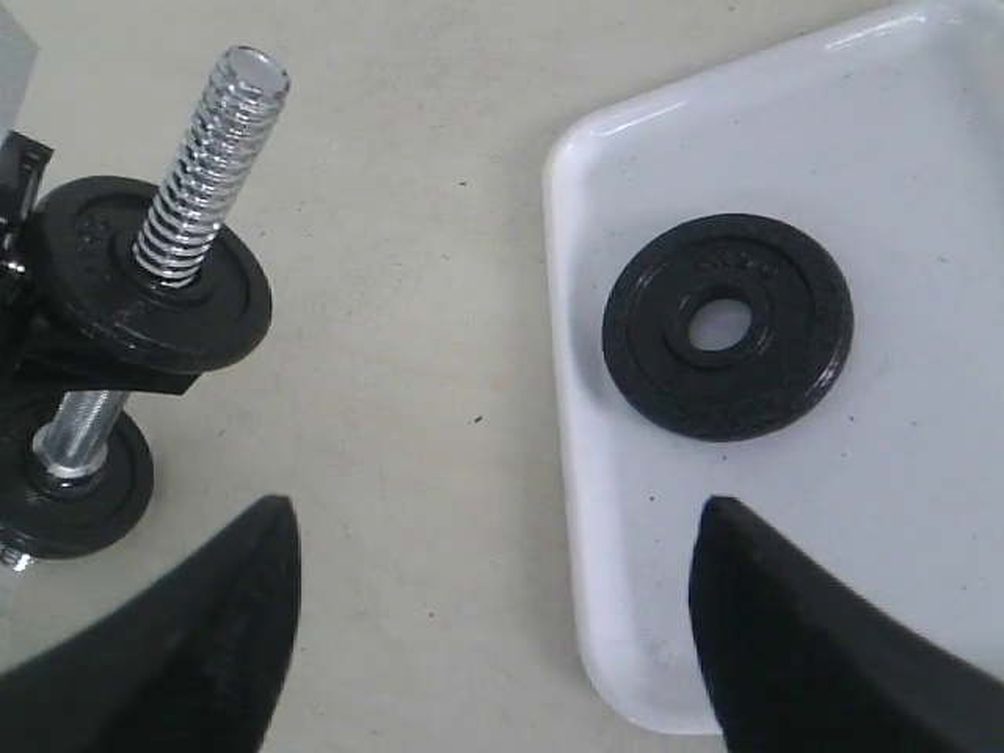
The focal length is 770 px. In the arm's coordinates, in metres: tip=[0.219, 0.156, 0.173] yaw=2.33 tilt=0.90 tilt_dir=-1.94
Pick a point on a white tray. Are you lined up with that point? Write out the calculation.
White tray: pixel (858, 132)
Going straight down, the gripper lands at: (737, 637)
Offset right in the image: about 0.070 m
Offset up in the image: about 0.190 m
Image right, in the arm's axes = (cos(yaw), sin(yaw)) = (cos(2.33), sin(2.33)) = (-0.688, 0.725)
Image up, in the arm's axes = (-sin(yaw), cos(yaw)) = (-0.725, -0.688)
Move = offset right * image right + offset up * image up = 0.070 * (-0.688, 0.725) + 0.190 * (-0.725, -0.688) = (-0.186, -0.080) m
Goal = tip + move = (0.219, 0.156) + (-0.186, -0.080) = (0.033, 0.076) m
Length of the move = sqrt((-0.186)^2 + (-0.080)^2) = 0.202 m
Lined up (within 0.02 m)? 0.202 >= 0.02, so no
